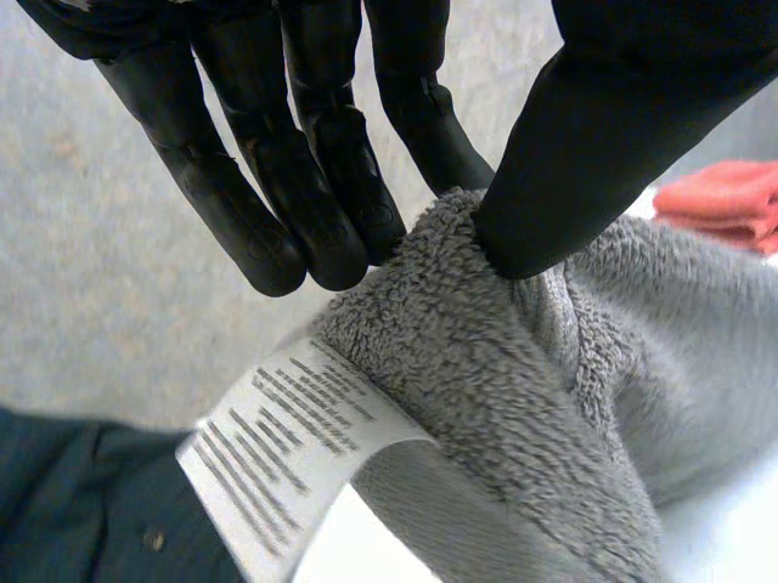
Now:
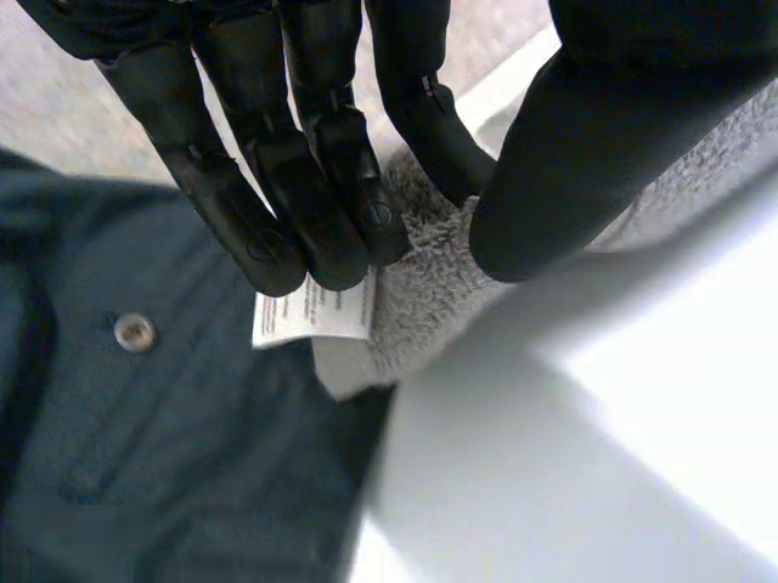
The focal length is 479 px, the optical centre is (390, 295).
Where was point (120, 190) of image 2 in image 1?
[161, 442]
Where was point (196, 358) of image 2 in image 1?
[184, 558]
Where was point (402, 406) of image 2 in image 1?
out of view
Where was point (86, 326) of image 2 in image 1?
[127, 531]
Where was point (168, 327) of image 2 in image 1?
[172, 536]
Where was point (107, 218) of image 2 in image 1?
[150, 460]
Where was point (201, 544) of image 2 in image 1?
out of view
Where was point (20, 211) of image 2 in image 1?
[109, 462]
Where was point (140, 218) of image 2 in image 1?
[168, 460]
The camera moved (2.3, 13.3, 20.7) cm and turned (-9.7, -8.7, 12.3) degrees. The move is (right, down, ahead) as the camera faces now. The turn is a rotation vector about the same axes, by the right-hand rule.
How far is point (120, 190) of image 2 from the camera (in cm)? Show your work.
In image 1: (161, 442)
Lens distortion: small
Without the rotation = (161, 442) rotated by (9.7, 8.7, -12.3) degrees = (276, 385)
Parallax in y = 385 - 190 = 195 px
Pixels from centre = 385 - 295 = 90 px
Depth = (focal length × move down - pixels from centre × move ahead) / parallax = (479 × 13.3 - 90 × 20.7) / 195 = (6370.7 - 1863) / 195 = 4507.7 / 195 = 23.1 cm
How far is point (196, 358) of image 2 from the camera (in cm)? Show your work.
In image 1: (184, 558)
Lens distortion: small
Without the rotation = (184, 558) rotated by (9.7, 8.7, -12.3) degrees = (322, 478)
Parallax in x = 322 - 196 = 126 px
Pixels from centre = 322 - 390 = -68 px
Depth = (focal length × move right - pixels from centre × move ahead) / parallax = (479 × 2.3 - (-68) × 20.7) / 126 = (1101.7 - (-1407.6)) / 126 = 2509.3 / 126 = 19.9 cm
